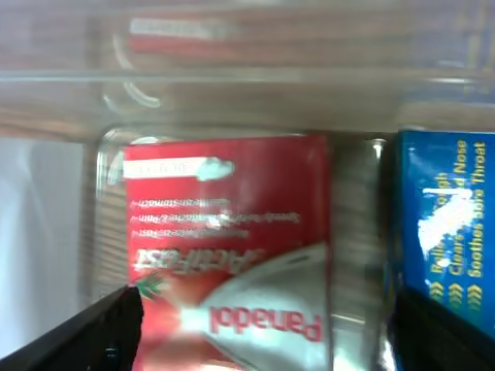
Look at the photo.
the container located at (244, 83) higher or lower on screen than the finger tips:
Higher.
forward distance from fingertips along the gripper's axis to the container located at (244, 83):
77 mm.
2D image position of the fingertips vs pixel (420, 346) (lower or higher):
Higher.
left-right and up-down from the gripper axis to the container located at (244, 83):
8 mm to the left and 51 mm up.
